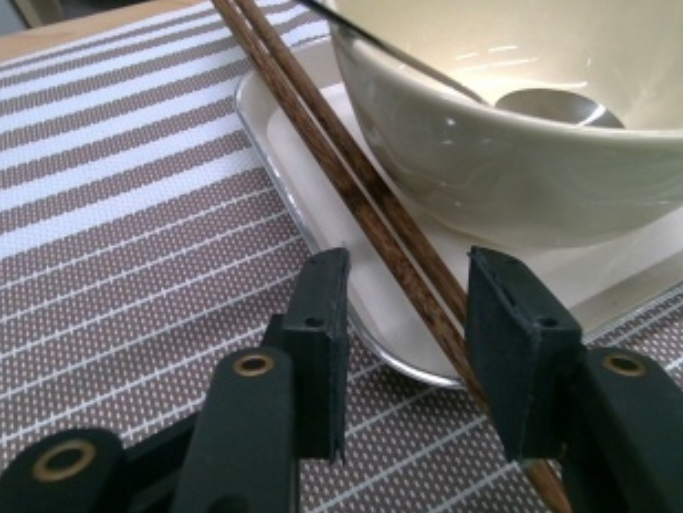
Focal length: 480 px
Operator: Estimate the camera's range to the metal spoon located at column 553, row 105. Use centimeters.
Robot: Around 16.5 cm.
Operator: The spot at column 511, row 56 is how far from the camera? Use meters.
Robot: Roughly 0.170 m from the viewpoint.
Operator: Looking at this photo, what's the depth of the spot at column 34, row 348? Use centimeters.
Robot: Roughly 14.0 cm from the viewpoint.
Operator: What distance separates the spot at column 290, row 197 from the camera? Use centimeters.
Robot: That's 14.1 cm.
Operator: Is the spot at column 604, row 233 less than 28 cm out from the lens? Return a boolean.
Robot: True
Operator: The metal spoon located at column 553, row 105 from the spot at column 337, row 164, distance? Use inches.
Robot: Around 3.3 in.
